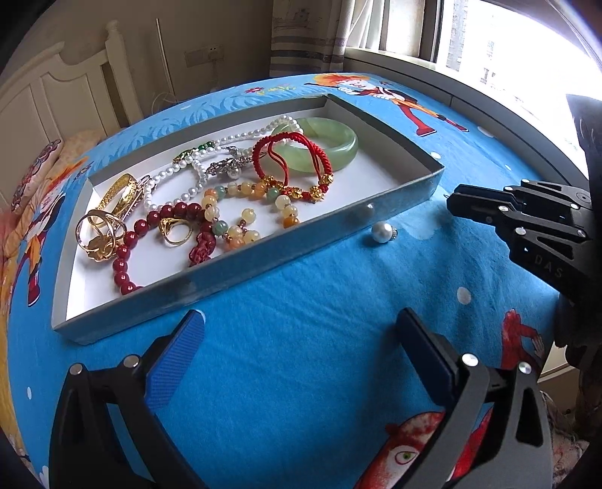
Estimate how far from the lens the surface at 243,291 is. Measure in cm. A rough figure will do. About 12 centimeters.
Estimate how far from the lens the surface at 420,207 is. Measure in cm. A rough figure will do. About 16 centimeters.
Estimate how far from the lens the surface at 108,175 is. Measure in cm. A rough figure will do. About 17 centimeters.
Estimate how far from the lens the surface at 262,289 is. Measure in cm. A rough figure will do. About 12 centimeters.
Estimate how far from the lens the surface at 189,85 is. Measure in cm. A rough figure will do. About 78 centimeters.
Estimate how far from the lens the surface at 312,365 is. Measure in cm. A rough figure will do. About 10 centimeters.
